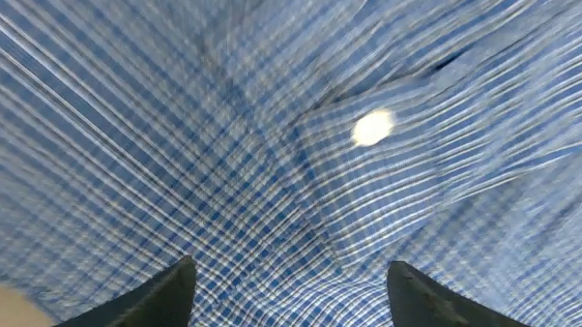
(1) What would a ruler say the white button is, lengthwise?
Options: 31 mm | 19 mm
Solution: 19 mm
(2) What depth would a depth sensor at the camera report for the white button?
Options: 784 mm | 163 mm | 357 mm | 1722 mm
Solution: 163 mm
